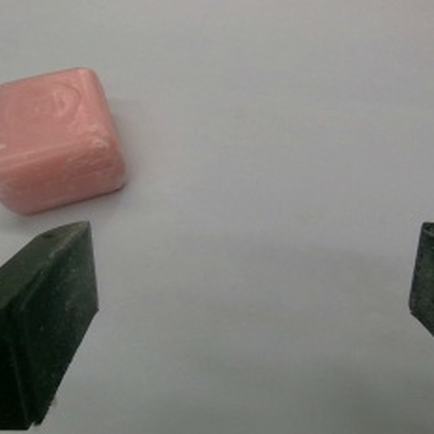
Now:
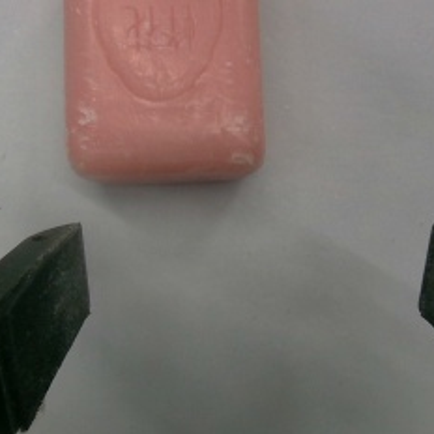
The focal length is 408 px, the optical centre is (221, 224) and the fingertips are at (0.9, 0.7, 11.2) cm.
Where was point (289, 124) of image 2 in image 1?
[147, 160]
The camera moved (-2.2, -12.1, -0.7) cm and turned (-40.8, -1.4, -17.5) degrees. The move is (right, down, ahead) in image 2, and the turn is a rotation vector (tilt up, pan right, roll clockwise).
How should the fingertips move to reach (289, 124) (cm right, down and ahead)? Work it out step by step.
Match in image 1: (147, 160)
Lens distortion: small
Corrected for the turn = (147, 160) rotated by (40.8, 1.4, 17.5) degrees = (217, -286)
Disparity in y = -286 - 124 = -410 px
Pixels from centre = -286 - 224 = -510 px
Depth = (focal length * move down - pixels from centre * move ahead) / disparity = (408 * (-12.1) - (-510) * (-0.7)) / (-410) = (-4936.8 - 357) / (-410) = -5293.8 / (-410) = 12.9 cm
Right of the camera = (x - centre x) * depth / focal length = (289 - 221) * 12.9 / 408 = 2.1 cm
Down from the camera = (y - centre y) * depth / focal length = (124 - 224) * 12.9 / 408 = -3.2 cm
From the fingertips = (right, down, depth) - fingertips = (2.1, -3.2, 12.9) - (0.9, 0.7, 11.2) = (1.2, -3.9, 1.7) cm
Would the fingertips close on that exact spot? no
